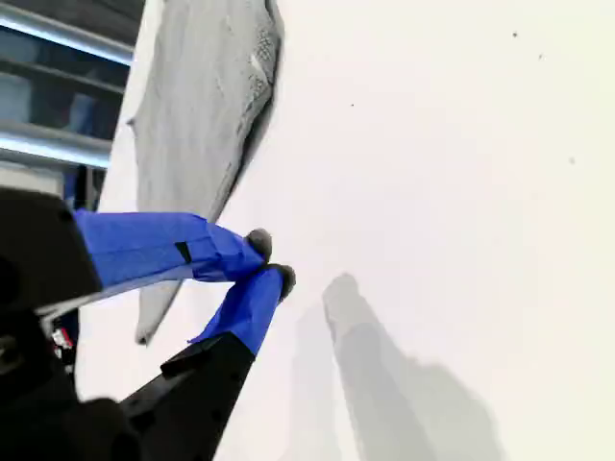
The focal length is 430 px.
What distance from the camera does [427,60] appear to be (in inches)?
4.95

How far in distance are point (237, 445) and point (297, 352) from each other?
6.3 centimetres

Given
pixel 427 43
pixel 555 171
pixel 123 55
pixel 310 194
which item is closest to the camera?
pixel 555 171

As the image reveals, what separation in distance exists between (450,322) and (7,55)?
2383mm

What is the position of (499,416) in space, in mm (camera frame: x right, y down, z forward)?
(40, 40, 93)

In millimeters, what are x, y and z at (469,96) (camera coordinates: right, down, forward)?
(40, -34, 112)

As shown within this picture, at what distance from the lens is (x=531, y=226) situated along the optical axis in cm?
9.3

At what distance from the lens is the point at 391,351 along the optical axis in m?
0.12

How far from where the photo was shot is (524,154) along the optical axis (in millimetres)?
97

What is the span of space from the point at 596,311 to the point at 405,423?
0.06 metres

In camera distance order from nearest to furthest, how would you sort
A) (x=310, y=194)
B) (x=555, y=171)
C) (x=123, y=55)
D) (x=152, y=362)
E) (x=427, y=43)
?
(x=555, y=171) → (x=427, y=43) → (x=310, y=194) → (x=152, y=362) → (x=123, y=55)

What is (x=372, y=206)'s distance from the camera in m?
0.14

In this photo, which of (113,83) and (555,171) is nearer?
(555,171)

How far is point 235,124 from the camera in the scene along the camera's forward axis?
0.23 m

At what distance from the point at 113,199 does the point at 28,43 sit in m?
1.88

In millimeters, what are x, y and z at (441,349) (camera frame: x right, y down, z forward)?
(32, 29, 107)

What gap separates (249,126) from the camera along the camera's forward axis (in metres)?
0.21

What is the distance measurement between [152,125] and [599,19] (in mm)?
397

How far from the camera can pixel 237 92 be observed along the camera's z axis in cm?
23.6

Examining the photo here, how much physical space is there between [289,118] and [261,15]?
0.214 ft

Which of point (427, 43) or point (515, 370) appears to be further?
point (427, 43)

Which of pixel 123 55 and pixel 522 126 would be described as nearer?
pixel 522 126

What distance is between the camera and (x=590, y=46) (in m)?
0.09
